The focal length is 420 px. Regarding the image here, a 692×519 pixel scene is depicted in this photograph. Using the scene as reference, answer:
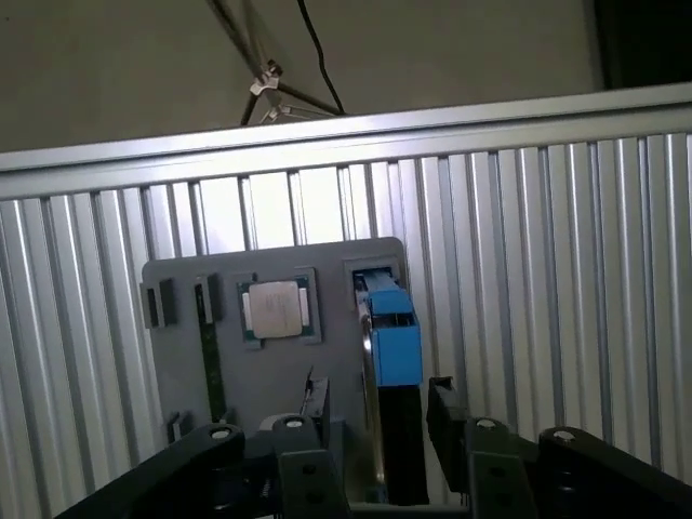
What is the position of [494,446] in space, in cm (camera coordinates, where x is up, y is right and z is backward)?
(-4.1, 3.3, -9.4)

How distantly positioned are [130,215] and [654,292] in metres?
0.430

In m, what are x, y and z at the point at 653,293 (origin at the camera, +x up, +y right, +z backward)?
(-0.026, 0.251, -0.345)

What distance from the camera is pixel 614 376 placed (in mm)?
349

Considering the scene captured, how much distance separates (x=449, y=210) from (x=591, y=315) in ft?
0.480

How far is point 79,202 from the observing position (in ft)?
1.097

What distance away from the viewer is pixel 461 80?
1061 millimetres

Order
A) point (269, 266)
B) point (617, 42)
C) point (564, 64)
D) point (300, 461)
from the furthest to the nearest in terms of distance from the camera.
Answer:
1. point (564, 64)
2. point (617, 42)
3. point (269, 266)
4. point (300, 461)

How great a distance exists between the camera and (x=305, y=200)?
336 millimetres

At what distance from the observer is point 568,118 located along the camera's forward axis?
13.31 inches

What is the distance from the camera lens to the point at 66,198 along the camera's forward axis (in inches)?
13.16

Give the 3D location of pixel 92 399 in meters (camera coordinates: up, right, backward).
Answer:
(-0.114, -0.211, -0.346)

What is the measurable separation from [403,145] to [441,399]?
0.247 m

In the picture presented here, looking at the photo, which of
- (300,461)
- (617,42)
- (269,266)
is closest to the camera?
(300,461)

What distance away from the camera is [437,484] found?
354 mm

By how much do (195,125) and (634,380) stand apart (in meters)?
1.066

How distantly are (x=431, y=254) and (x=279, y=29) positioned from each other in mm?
962

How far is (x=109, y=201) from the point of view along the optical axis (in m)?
0.335

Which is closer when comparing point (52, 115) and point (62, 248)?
point (62, 248)

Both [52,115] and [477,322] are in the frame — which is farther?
[52,115]

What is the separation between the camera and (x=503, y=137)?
1.099 feet

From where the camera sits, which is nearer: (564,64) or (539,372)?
(539,372)

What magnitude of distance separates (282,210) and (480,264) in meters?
0.165
